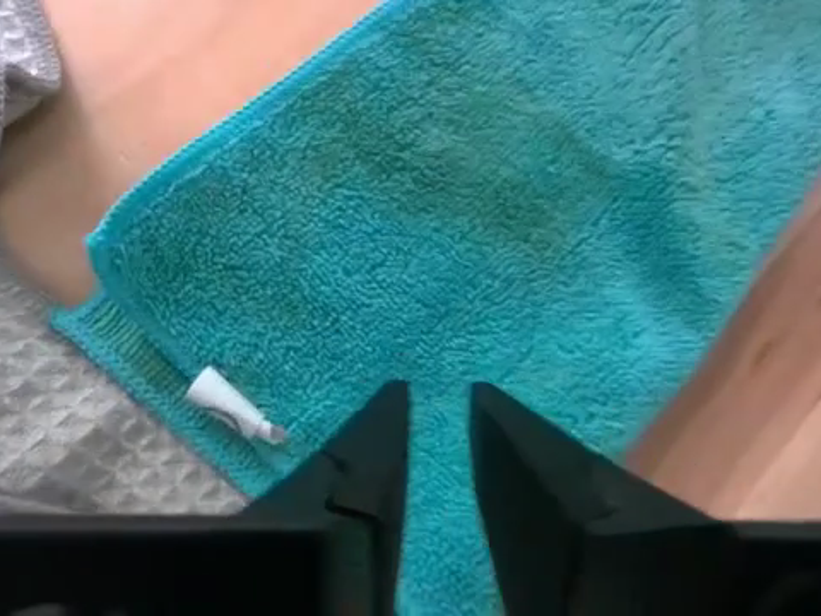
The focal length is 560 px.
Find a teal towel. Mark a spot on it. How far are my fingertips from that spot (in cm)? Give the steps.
Where the fingertips would meet: at (448, 410), depth ≈ 11.0 cm
Teal towel: at (486, 207), depth ≈ 17.6 cm
Ahead = object depth - fingertip depth = 17.6 - 11.0 = 6.6 cm
Right of the fingertips ≈ 1.8 cm
Down from the fingertips ≈ -5.3 cm
Straight-line distance = √(ahead² + right² + down²) = √(6.6² + 1.8² + (-5.3)²) = 8.7 cm
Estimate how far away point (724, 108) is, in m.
0.198
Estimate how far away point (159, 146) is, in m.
0.161
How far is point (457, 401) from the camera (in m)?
0.167
